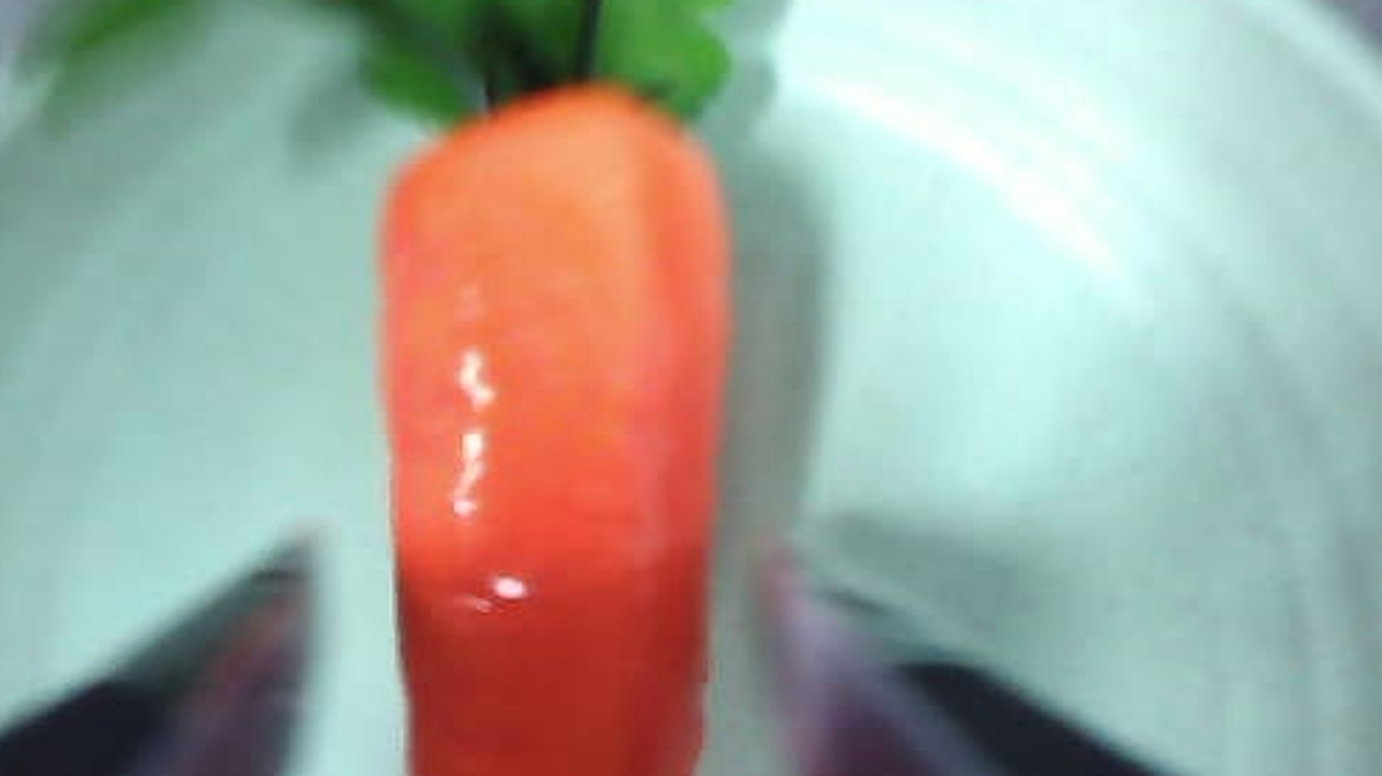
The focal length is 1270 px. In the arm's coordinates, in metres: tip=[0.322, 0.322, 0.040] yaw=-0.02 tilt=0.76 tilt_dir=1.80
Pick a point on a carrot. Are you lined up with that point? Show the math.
Carrot: at (551, 495)
Where the gripper would land, going straight down: (543, 563)
Offset right in the picture ≈ 0.005 m
Offset up in the picture ≈ 0.003 m
Picture right, in the arm's axes = (cos(yaw), sin(yaw)) = (cos(-0.02), sin(-0.02)) = (1.000, -0.020)
Picture up, in the arm's axes = (-sin(yaw), cos(yaw)) = (0.020, 1.000)
Move = offset right * picture right + offset up * picture up = 0.005 * (1.000, -0.020) + 0.003 * (0.020, 1.000) = (0.005, 0.003) m
Target = tip + move = (0.322, 0.322) + (0.005, 0.003) = (0.327, 0.325) m
Distance to move = sqrt(0.005^2 + 0.003^2) = 0.006 m
Lined up (within 0.02 m)? 0.006 < 0.02, so yes
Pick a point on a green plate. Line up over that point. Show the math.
Green plate: at (1087, 354)
Where the gripper would land, going straight down: (543, 563)
Offset right in the picture ≈ 0.060 m
Offset up in the picture ≈ 0.026 m
Picture right, in the arm's axes = (cos(yaw), sin(yaw)) = (cos(-0.02), sin(-0.02)) = (1.000, -0.020)
Picture up, in the arm's axes = (-sin(yaw), cos(yaw)) = (0.020, 1.000)
Move = offset right * picture right + offset up * picture up = 0.060 * (1.000, -0.020) + 0.026 * (0.020, 1.000) = (0.061, 0.025) m
Target = tip + move = (0.322, 0.322) + (0.061, 0.025) = (0.383, 0.347) m
Distance to move = sqrt(0.061^2 + 0.025^2) = 0.066 m
Lined up already (within 0.02 m)? 0.066 >= 0.02, so no
